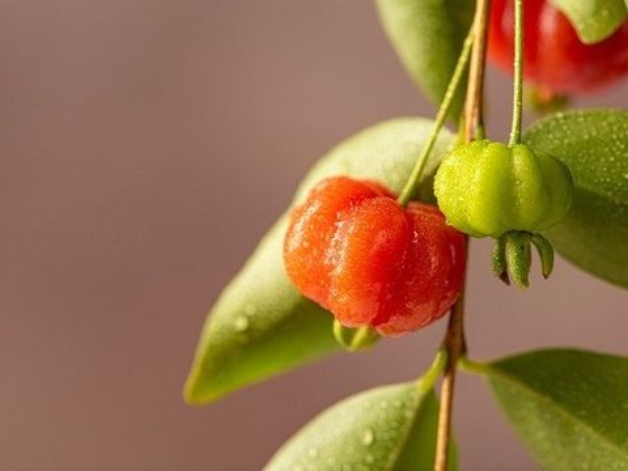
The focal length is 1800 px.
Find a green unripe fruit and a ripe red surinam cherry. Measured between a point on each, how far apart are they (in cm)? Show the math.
Green unripe fruit: at (501, 189), depth ≈ 19.3 cm
Ripe red surinam cherry: at (373, 257), depth ≈ 21.3 cm
Offset in the image plane ≈ 1.5 cm
Depth offset = 21.3 - 19.3 = 2.0 cm
Distance = √(offset in the image plane² + depth offset²) = √(1.5² + 2.0²) = 2.5 cm
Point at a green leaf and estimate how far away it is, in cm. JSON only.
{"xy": [263, 283], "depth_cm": 26.2}
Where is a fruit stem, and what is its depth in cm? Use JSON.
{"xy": [437, 122], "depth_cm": 22.1}
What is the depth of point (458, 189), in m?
0.195
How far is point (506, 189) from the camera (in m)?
0.194
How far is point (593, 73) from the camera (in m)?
0.261
